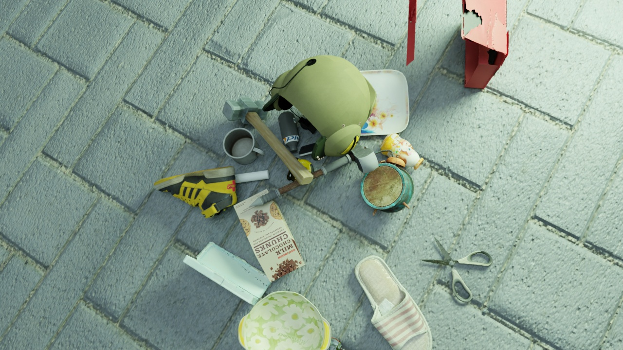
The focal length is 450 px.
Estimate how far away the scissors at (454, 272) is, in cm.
106.4
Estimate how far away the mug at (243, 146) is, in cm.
118.1
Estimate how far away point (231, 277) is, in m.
1.049
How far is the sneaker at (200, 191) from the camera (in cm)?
116.1
